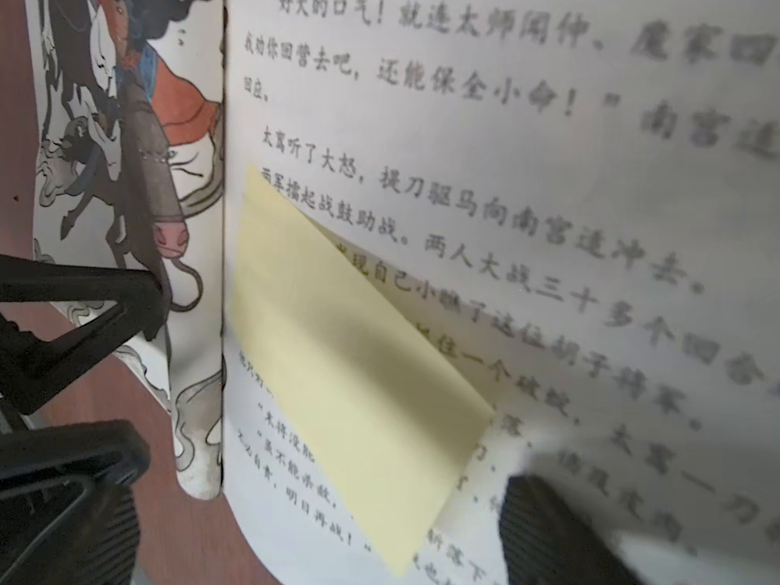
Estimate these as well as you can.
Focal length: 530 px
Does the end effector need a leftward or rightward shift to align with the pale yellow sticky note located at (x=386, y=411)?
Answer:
right
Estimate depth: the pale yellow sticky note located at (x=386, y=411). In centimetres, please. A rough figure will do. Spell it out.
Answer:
eleven centimetres
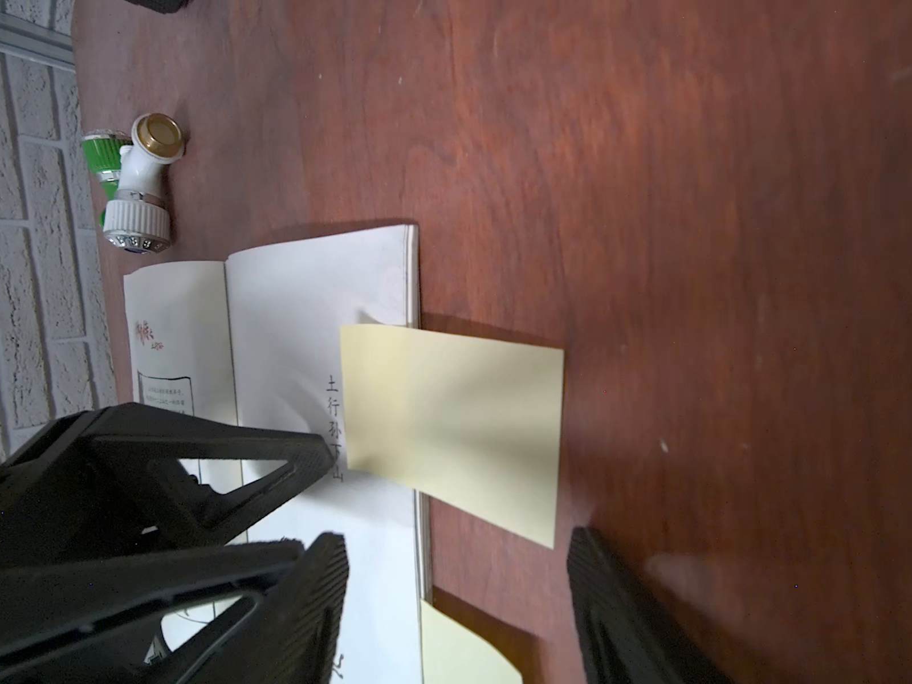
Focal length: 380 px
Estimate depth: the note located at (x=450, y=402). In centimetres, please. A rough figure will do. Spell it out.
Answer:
twelve centimetres
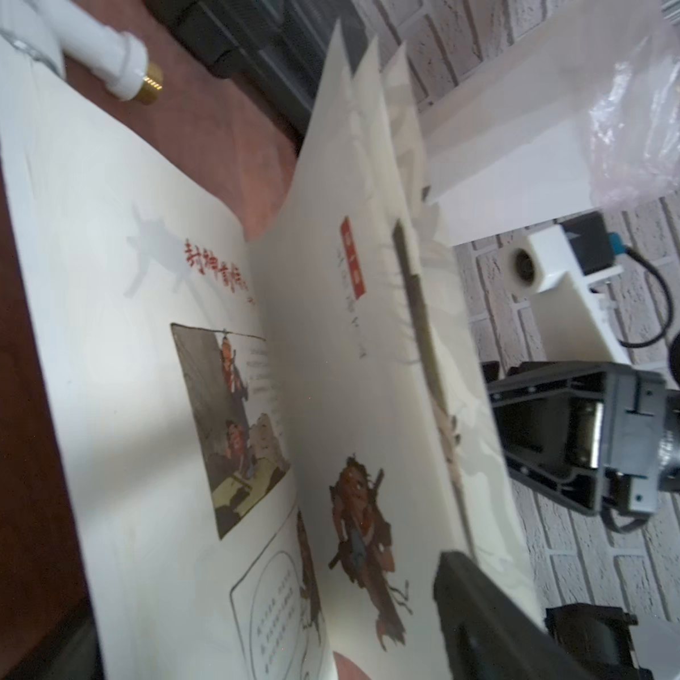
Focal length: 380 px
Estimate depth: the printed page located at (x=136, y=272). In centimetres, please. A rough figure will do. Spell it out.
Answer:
eleven centimetres
